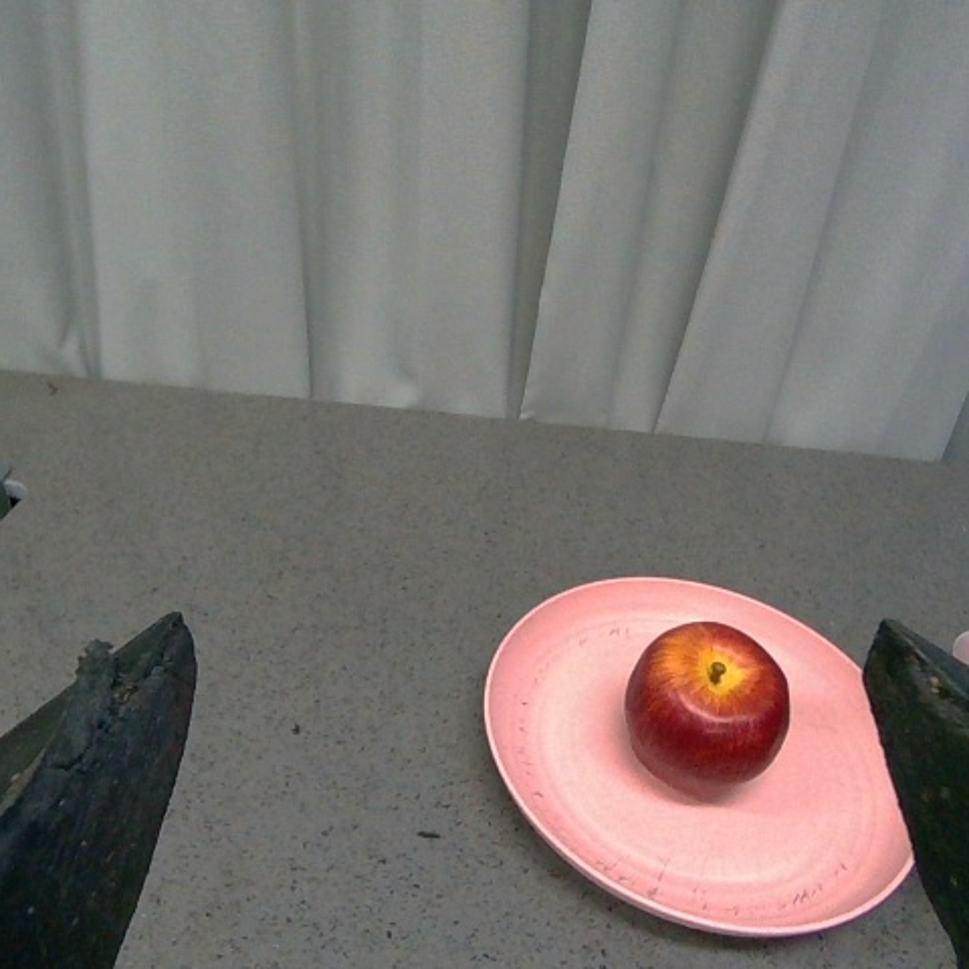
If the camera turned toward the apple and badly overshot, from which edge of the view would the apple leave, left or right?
Left.

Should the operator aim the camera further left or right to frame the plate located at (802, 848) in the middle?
Right.

